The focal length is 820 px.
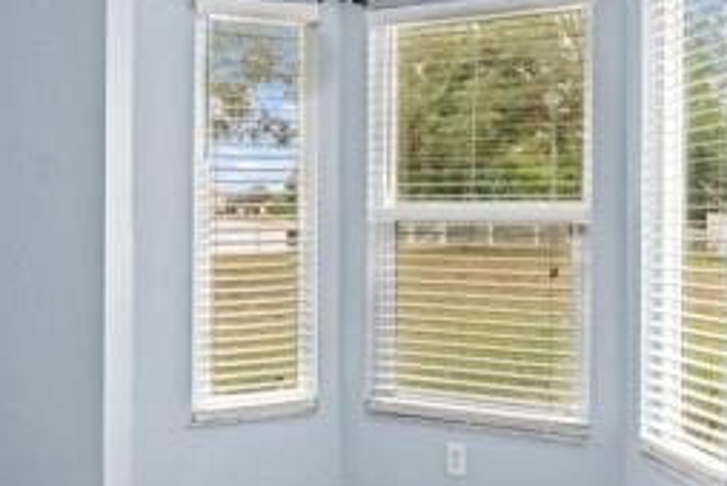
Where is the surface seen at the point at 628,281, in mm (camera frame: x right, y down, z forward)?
(910, 132, 2711)

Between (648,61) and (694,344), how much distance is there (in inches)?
36.7

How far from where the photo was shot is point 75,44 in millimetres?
3159

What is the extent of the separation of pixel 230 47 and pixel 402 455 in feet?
5.65

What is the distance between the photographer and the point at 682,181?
2.48 meters

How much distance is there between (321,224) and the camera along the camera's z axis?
334 centimetres

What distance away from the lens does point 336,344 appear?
3.38m

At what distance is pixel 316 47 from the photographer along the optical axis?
3.31m

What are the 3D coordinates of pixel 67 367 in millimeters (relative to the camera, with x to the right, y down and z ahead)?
(-1038, 440, 3226)

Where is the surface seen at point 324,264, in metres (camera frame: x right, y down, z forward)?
(-0.13, 0.08, 3.36)

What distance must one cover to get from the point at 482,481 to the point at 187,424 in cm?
113

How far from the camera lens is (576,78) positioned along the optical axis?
9.26 ft

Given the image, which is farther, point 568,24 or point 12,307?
point 12,307

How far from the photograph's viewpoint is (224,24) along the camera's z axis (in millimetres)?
3290

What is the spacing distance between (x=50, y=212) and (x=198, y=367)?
79 cm

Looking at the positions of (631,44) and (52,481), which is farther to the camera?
(52,481)

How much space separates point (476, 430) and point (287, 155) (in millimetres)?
1290

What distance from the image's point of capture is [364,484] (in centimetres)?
333

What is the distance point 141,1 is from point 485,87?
1.32 meters

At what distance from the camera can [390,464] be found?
327 centimetres

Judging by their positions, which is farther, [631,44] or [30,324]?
[30,324]
